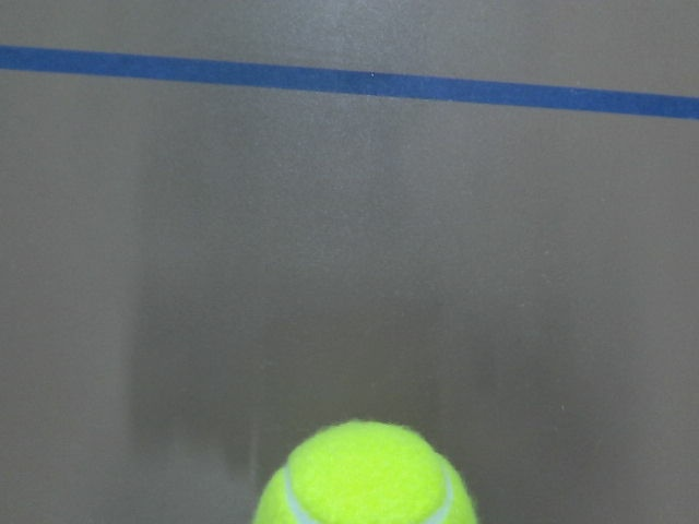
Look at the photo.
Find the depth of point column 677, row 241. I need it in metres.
0.22 m
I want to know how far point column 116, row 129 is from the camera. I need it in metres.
0.21 m
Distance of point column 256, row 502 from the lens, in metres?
0.19 m
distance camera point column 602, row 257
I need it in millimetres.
213 mm
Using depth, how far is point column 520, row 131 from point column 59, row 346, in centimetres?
21 cm
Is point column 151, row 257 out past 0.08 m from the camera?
yes
